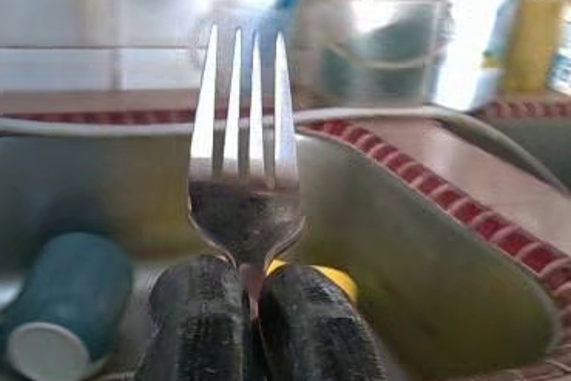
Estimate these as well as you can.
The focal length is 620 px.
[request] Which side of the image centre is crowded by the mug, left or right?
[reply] Left.
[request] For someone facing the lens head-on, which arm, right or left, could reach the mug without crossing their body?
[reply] Right.
